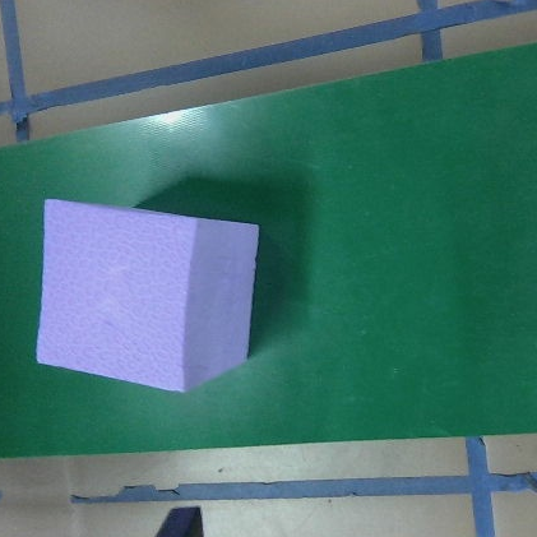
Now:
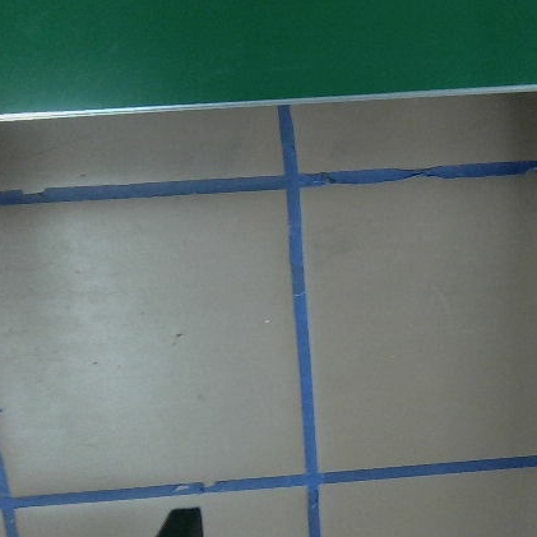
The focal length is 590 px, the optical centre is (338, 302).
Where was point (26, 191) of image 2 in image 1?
[158, 487]
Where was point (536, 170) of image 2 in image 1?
out of view
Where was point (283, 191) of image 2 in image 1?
[468, 496]
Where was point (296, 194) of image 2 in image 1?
[486, 500]
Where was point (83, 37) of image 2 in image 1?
hidden
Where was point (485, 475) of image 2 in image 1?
out of view
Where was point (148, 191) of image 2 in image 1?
[294, 492]
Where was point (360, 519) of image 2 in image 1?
out of view
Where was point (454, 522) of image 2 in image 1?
out of view
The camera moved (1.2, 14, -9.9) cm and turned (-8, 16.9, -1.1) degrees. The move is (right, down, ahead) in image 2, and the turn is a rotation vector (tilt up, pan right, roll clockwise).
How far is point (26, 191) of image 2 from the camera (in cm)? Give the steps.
Same point in image 1: (158, 487)
Lens distortion: small
Corrected for the turn = (158, 487) rotated by (8, -16.9, 1.1) degrees = (-50, 414)
Shift in y = 414 - 191 = 223 px
Pixels from centre = 414 - 302 = 112 px
Depth = (focal length * move down - pixels from centre * move ahead) / shift = (590 * 14 - 112 * (-9.9)) / 223 = (8260 - (-1108.8)) / 223 = 9368.8 / 223 = 42.0 cm
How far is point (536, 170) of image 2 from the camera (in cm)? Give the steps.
Same point in image 1: out of view, so can't triangulate
Depth ~ 44.2 cm
